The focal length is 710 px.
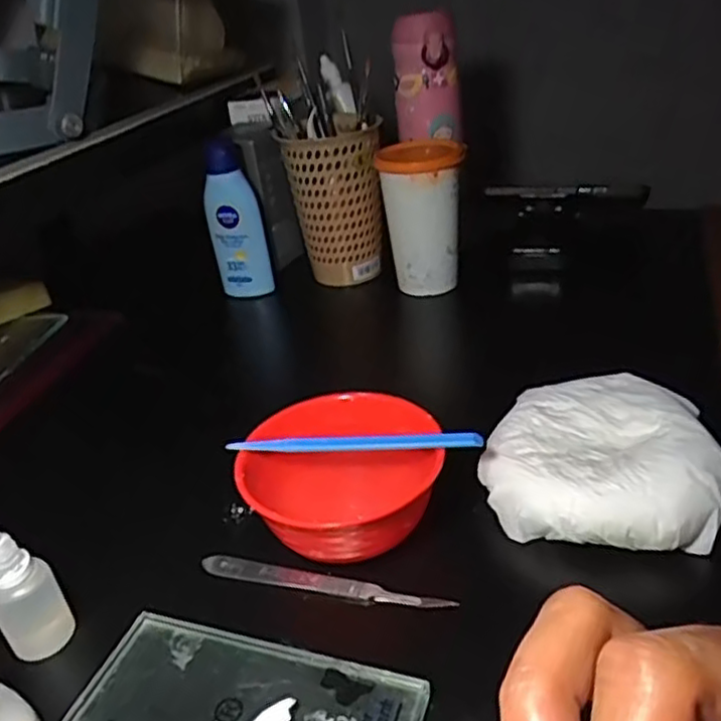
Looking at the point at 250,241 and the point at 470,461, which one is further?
the point at 250,241

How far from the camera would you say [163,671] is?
0.331m

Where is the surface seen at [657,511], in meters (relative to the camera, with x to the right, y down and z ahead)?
(0.144, 0.073, 0.345)

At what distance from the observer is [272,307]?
709 millimetres

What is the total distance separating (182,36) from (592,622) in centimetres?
67.6

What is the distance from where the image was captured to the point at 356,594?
0.361 m

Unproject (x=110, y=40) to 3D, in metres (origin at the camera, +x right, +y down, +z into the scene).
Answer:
(-0.254, -0.325, 0.720)

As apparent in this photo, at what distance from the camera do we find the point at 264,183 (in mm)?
701

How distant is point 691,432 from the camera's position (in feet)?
1.218

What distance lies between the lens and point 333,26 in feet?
3.831

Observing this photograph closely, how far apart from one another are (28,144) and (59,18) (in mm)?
92

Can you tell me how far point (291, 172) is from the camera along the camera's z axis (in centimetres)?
64.4

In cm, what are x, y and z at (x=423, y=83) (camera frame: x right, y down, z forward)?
(5.7, -25.1, 64.2)

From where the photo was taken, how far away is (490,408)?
715 millimetres

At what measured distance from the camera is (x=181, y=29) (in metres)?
0.678

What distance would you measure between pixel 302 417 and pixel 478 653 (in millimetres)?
171

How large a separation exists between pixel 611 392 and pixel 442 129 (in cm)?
34.0

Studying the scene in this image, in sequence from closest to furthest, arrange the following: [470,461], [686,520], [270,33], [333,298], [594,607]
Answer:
1. [594,607]
2. [686,520]
3. [470,461]
4. [333,298]
5. [270,33]

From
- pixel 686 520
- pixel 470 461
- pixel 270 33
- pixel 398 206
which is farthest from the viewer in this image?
pixel 270 33

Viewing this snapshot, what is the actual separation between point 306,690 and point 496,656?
0.471 ft

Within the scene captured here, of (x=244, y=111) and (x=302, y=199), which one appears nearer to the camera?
(x=302, y=199)

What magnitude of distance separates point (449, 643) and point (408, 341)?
13.67 inches

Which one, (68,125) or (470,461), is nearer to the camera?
(470,461)
